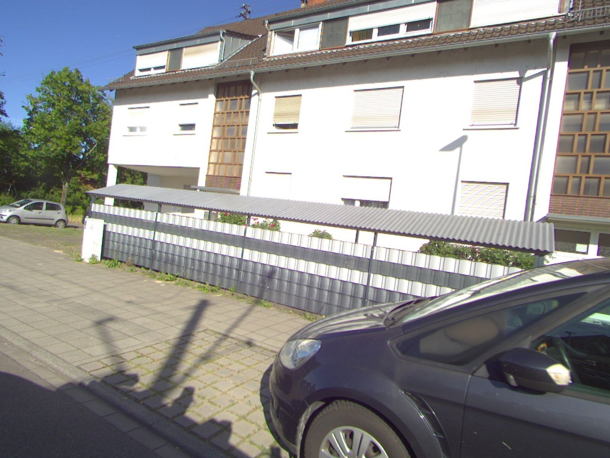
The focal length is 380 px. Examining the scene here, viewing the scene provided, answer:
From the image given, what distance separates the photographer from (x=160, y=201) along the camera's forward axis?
27.0 feet

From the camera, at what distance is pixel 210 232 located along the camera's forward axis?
24.7 feet

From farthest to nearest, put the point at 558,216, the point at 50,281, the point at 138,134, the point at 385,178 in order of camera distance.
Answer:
the point at 138,134, the point at 385,178, the point at 558,216, the point at 50,281

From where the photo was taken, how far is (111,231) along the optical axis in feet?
29.9

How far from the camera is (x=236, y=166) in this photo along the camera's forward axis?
15.6 meters

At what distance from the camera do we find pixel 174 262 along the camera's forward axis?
7973 mm

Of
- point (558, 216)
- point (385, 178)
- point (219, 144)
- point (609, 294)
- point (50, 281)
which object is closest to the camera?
point (609, 294)

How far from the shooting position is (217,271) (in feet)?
24.0

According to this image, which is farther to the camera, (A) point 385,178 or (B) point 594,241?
(A) point 385,178

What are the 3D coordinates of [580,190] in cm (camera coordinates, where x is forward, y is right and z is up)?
(1107, 816, 110)

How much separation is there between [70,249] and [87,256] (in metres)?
2.28

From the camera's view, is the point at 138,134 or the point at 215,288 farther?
the point at 138,134

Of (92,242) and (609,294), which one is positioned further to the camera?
(92,242)

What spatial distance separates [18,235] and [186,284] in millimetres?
9317

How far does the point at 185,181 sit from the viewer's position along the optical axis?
20562 mm

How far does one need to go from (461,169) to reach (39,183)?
51.6m

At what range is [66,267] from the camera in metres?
8.35

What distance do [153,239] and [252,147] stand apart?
23.4ft

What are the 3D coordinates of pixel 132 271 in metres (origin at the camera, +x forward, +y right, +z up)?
(8.42, -3.85, -0.91)

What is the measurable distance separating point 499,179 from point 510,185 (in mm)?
314

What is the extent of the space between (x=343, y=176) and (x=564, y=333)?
10076 mm

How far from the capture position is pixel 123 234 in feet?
29.0

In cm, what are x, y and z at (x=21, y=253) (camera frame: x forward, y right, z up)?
(921, -689, -59)
